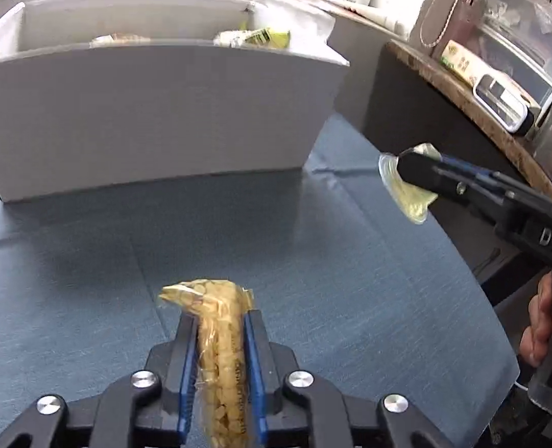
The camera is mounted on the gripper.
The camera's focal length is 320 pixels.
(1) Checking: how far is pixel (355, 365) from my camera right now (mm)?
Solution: 201 mm
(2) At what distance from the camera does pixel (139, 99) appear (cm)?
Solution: 18.1 cm
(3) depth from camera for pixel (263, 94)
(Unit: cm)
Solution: 22.5 cm
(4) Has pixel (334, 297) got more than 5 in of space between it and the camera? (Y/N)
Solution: Y
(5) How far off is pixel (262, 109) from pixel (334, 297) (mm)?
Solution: 155 mm
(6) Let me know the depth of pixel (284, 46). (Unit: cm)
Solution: 30.2 cm
